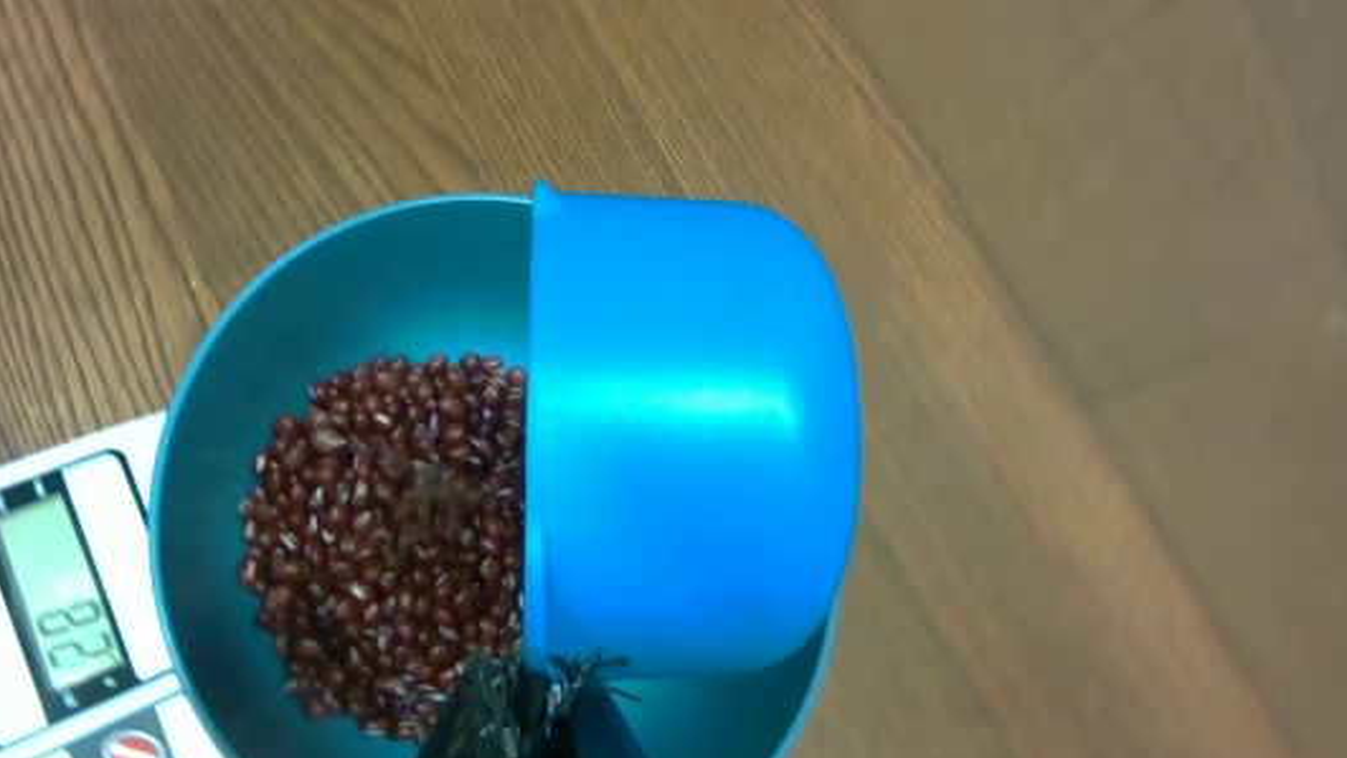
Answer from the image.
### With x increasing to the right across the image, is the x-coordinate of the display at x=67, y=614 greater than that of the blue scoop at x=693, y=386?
no

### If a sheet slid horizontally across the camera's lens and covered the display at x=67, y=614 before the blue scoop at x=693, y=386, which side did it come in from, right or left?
left

